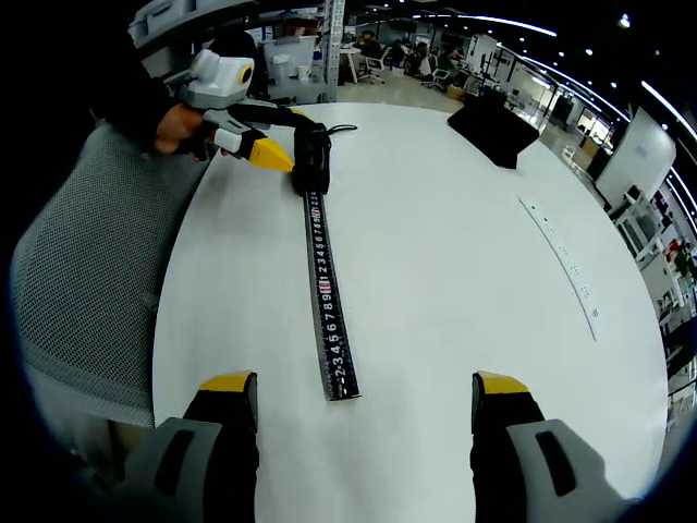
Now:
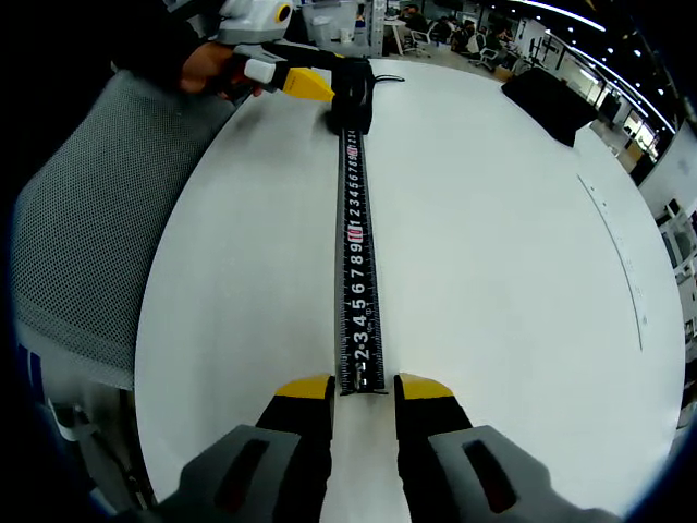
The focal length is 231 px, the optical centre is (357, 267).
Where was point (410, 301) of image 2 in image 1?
[369, 333]
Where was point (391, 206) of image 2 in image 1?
[349, 260]
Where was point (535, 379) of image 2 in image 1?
hidden
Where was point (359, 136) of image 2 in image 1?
[320, 197]
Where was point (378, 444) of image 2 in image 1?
[361, 438]
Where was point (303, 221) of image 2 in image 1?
[282, 279]
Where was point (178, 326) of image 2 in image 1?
[191, 369]
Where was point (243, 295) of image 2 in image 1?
[244, 341]
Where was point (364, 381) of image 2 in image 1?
[344, 391]
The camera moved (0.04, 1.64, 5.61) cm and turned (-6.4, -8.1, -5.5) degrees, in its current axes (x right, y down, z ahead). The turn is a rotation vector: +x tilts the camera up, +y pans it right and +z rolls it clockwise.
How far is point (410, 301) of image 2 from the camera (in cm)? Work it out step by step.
Same point in image 1: (369, 333)
Lens distortion: small
Corrected for the turn = (369, 333) rotated by (6.4, 8.1, 5.5) degrees = (396, 309)
Shift in x = 396 - 410 = -14 px
Pixels from centre = 396 - 357 = 39 px
Depth = (focal length · move right - pixels from centre · move ahead) / shift = (231 · 0.04 - 39 · 5.61) / (-14) = (9.24 - 218.79) / (-14) = -209.55 / (-14) = 15.0 cm
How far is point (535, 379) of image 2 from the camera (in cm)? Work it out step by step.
Same point in image 1: hidden, so can't triangulate
Estimated depth ≈ 11.8 cm
